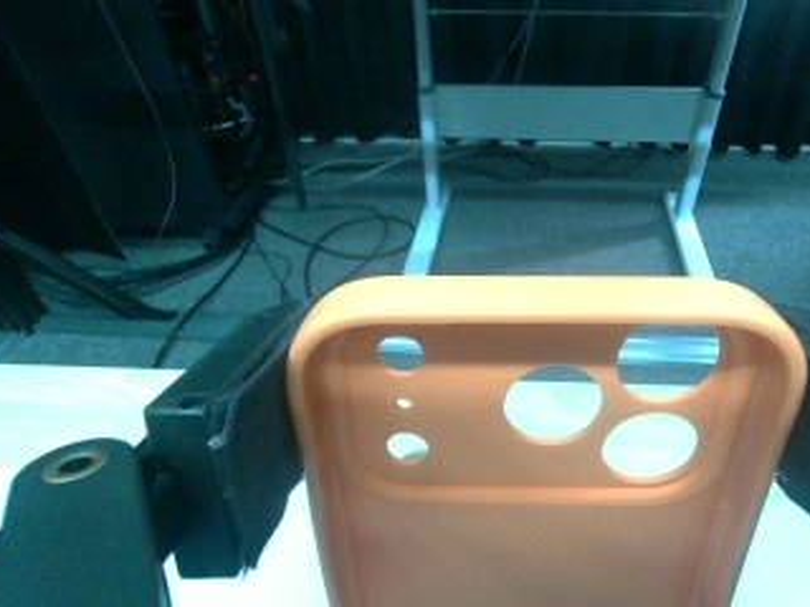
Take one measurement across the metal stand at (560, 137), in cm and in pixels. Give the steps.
Real size ≈ 78.6 cm
Opposite edges: (421, 137), (712, 137)
Apparent size = 712 - 421 = 291 px
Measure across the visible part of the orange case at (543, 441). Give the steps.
Real size ≈ 7.1 cm
Opposite edges: (299, 441), (783, 441)
Apparent size = 783 - 299 = 484 px
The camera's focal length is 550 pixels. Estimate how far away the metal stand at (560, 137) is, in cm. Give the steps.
Depth = focal length · real size / apparent size = 550 · 78.6 / 291 = 148.6 cm
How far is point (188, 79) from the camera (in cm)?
153.0
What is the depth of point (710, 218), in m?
1.686
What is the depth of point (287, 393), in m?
0.079
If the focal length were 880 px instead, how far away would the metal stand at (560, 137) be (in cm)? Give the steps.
Depth = focal length · real size / apparent size = 880 · 78.6 / 291 = 237.7 cm
